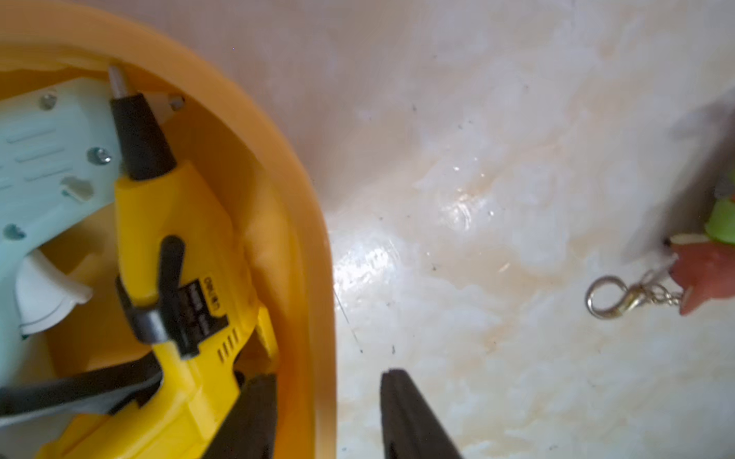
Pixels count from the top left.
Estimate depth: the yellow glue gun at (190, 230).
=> Approximately 10.0 cm
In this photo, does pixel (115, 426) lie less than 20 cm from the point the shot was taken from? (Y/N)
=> Y
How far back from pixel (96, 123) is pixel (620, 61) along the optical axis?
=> Approximately 5.8 cm
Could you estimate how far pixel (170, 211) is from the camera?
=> Approximately 9.5 cm
